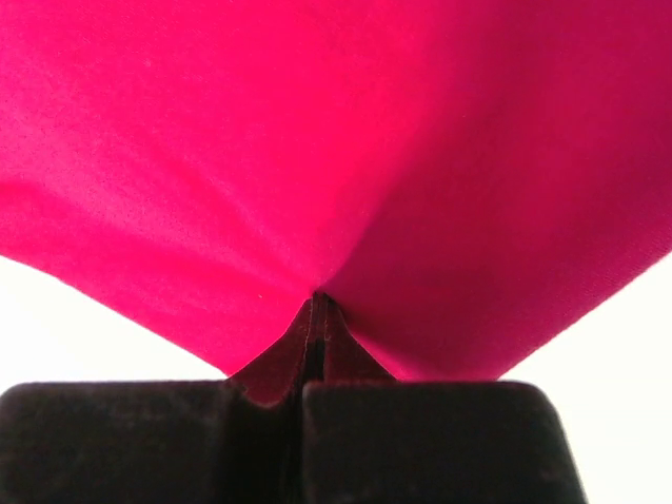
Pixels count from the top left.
Based on this photo, what's the distance between the spot at pixel x=333, y=70 and the pink cloth at pixel x=336, y=147, in cm? No need to be exact. Leave out the unit. 2
I'm trying to tell which is farther from the camera, the spot at pixel x=481, y=263 or the spot at pixel x=594, y=459. spot at pixel x=594, y=459
depth check: the spot at pixel x=113, y=111 vs the spot at pixel x=333, y=70, which is farther spot at pixel x=113, y=111
Of the pink cloth at pixel x=336, y=147 and the spot at pixel x=93, y=244, is the latter farther from the camera? (Y/N) Y
closest to cam between the spot at pixel x=310, y=378 and the spot at pixel x=333, y=297? spot at pixel x=310, y=378
